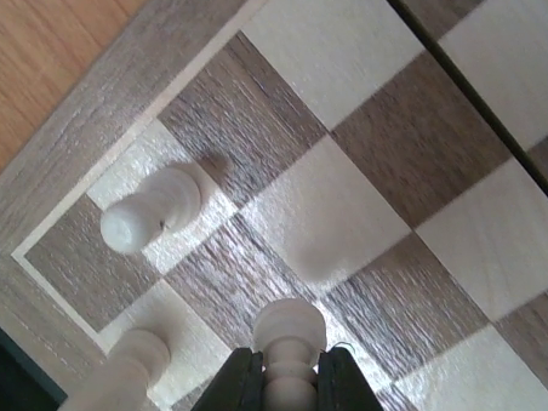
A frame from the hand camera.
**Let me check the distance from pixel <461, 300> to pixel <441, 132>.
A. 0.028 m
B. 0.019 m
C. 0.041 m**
C

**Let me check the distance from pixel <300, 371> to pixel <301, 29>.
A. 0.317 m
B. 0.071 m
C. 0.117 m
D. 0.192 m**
B

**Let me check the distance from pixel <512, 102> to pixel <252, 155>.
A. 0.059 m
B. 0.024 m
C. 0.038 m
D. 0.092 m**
A

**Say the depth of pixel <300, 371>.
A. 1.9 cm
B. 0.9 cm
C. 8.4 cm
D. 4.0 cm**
C

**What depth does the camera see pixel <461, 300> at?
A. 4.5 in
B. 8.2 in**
A

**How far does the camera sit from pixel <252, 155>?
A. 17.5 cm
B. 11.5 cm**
B

